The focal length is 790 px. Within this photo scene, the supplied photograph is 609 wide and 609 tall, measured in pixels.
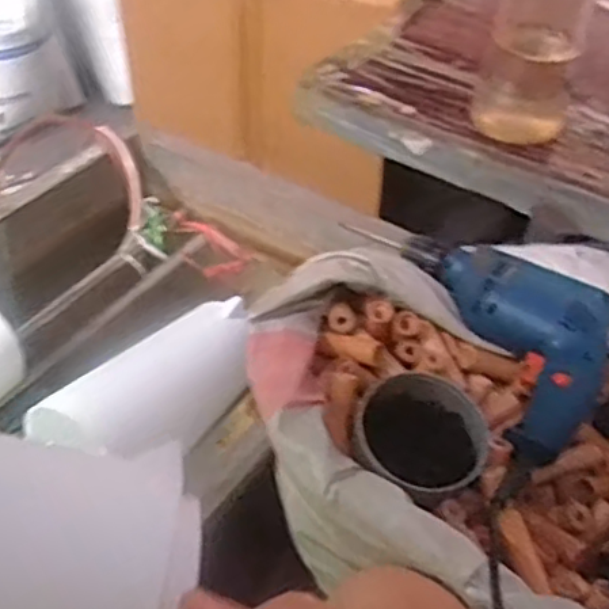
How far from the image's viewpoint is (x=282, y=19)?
3.667ft

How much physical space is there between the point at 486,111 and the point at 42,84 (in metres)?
1.414

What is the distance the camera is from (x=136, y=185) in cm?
100.6

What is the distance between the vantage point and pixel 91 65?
6.494 feet

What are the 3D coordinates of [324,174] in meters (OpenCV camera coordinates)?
(0.028, -0.192, 1.206)

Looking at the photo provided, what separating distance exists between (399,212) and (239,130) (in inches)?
17.43

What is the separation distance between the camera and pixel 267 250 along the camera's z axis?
1.015 m

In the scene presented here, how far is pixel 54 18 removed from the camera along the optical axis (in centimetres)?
190.0

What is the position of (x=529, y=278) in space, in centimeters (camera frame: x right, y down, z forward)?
(19.6, -2.1, 71.6)

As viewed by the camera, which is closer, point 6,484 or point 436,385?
point 6,484

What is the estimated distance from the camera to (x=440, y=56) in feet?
3.120

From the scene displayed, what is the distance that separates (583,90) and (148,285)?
0.532 metres

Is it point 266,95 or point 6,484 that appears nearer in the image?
point 6,484

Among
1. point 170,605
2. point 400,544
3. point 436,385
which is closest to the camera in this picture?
point 170,605

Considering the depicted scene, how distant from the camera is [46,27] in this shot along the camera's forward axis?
1.897 metres

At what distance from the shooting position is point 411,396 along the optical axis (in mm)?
685

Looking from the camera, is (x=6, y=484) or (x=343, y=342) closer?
(x=6, y=484)

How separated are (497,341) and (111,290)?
47.1 centimetres

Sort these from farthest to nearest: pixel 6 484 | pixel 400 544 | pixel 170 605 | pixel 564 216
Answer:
1. pixel 564 216
2. pixel 400 544
3. pixel 6 484
4. pixel 170 605

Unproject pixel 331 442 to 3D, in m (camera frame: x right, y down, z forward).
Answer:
(0.020, 0.107, 0.601)

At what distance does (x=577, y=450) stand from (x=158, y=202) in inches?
25.31

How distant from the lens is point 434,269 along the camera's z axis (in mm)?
763

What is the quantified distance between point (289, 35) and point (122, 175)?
0.320 metres
